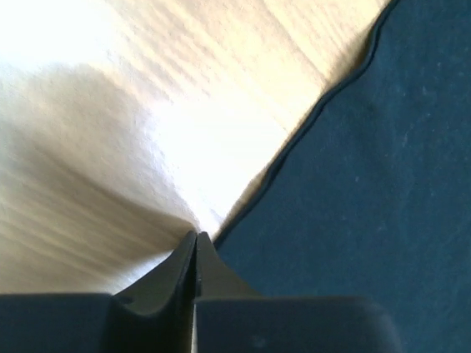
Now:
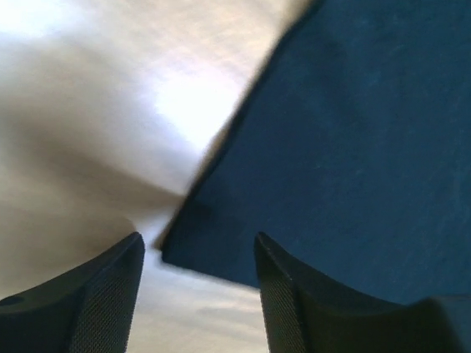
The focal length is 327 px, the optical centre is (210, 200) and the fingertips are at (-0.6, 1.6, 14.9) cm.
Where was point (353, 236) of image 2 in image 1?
[369, 292]
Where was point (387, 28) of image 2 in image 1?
[417, 98]
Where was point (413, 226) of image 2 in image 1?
[428, 288]
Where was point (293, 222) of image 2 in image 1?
[314, 272]
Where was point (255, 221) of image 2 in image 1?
[278, 267]
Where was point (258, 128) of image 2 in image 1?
[293, 177]
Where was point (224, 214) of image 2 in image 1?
[250, 258]
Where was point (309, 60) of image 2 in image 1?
[346, 119]
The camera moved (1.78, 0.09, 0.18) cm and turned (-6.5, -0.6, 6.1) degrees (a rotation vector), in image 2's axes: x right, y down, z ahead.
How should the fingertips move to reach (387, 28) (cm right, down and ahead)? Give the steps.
Match in image 1: (417, 98)
Lens distortion: small
Corrected for the turn = (417, 98) rotated by (6.5, 0.6, -6.1) degrees = (417, 32)
Parallax in x = 417 - 387 = 30 px
Pixels from centre = 417 - 210 = 207 px
Depth = (focal length * move right - pixels from centre * move ahead) / parallax = (327 * 1.78 - 207 * 0.18) / 30 = (582.06 - 37.26) / 30 = 544.8 / 30 = 18.2 cm
Right of the camera: about 10.0 cm
Down from the camera: about -9.7 cm
From the fingertips = (right, down, depth) - fingertips = (10.0, -9.7, 18.2) - (-0.6, 1.6, 14.9) = (10.6, -11.3, 3.3) cm
Is that point where the fingertips would close? no
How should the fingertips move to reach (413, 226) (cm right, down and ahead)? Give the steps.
Match in image 1: (428, 288)
Lens distortion: small
Corrected for the turn = (428, 288) rotated by (6.5, 0.6, -6.1) degrees = (435, 226)
Parallax in x = 435 - 413 = 22 px
Pixels from centre = 435 - 210 = 225 px
Depth = (focal length * move right - pixels from centre * move ahead) / parallax = (327 * 1.78 - 225 * 0.18) / 22 = (582.06 - 40.5) / 22 = 541.56 / 22 = 24.6 cm
Right of the camera: about 15.5 cm
Down from the camera: about 2.0 cm
From the fingertips = (right, down, depth) - fingertips = (15.5, 2.0, 24.6) - (-0.6, 1.6, 14.9) = (16.1, 0.4, 9.7) cm
Is that point where the fingertips would close? no
